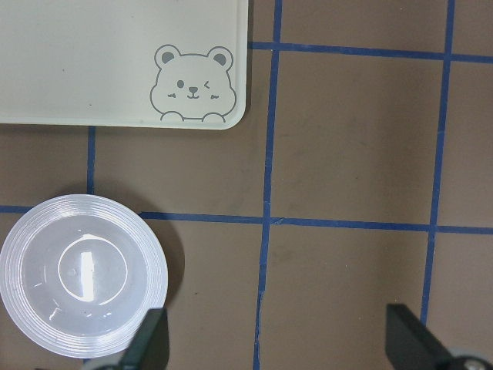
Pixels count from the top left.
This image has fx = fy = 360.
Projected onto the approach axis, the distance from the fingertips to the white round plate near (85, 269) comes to 33.2 cm.
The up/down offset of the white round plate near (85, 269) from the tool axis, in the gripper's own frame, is 9.8 cm down.
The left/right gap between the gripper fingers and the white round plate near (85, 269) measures 24.1 cm to the left.
